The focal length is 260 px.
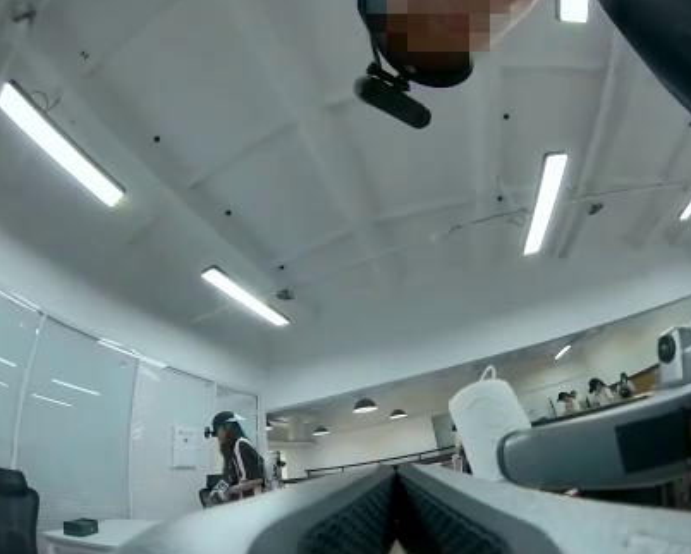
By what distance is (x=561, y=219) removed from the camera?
8.962 ft

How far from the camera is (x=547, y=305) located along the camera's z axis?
290.1 cm

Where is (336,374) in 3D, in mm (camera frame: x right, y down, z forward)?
(-159, 1376, 3531)

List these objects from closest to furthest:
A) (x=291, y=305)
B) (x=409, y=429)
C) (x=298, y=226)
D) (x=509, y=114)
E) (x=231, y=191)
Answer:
(x=509, y=114), (x=231, y=191), (x=298, y=226), (x=291, y=305), (x=409, y=429)

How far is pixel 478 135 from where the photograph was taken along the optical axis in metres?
2.153

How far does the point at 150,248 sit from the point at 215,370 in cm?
168.3

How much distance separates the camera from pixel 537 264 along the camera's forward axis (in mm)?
3265

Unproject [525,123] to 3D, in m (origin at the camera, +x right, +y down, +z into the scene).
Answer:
(1.635, -1.576, 2.048)

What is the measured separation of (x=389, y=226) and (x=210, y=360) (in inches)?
111.40

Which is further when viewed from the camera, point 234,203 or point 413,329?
point 413,329

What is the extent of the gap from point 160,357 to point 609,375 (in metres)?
7.887

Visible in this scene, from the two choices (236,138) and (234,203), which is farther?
(234,203)

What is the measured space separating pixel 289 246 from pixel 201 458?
2.663 meters

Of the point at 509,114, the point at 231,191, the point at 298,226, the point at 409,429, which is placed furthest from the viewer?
the point at 409,429

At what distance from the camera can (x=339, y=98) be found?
2049 millimetres

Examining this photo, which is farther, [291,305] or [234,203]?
[291,305]

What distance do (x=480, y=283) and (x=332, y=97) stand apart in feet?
9.654

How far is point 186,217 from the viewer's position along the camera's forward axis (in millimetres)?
2459

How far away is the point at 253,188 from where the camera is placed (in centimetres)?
261.5

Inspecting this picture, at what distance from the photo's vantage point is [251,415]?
332.6 cm

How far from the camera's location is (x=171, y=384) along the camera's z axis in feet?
8.075

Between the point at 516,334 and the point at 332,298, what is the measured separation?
2.770 metres

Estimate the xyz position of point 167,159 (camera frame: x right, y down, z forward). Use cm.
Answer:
(-164.2, -113.1, 220.2)
